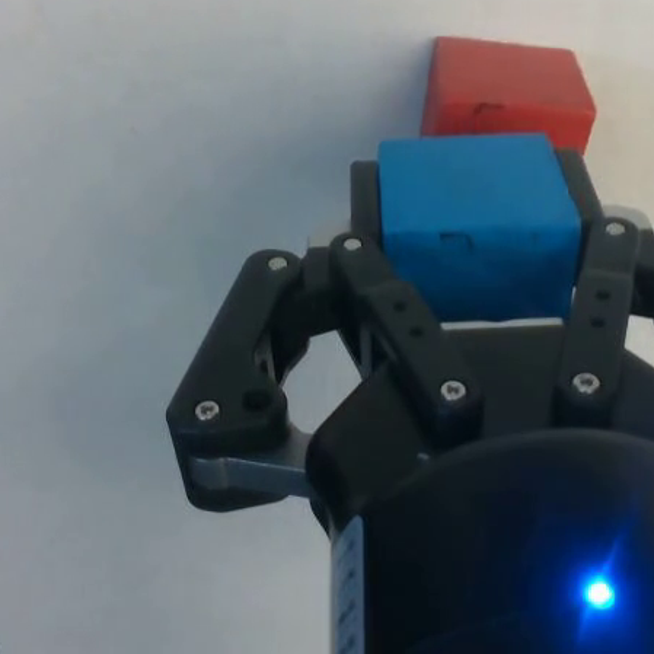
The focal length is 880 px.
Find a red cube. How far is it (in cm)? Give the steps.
Position in the image: (490, 86)
Edges: (429, 85), (592, 101)
Size in pixels = √((592 − 429)² + (101 − 85)²) = 164 px
Physical size ≈ 5.4 cm
Depth = focal length × physical size ÷ size in pixels = 880 × 5.4 ÷ 164 = 29.0 cm
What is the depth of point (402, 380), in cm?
14.5
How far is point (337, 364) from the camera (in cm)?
41.3
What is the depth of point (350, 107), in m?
0.336
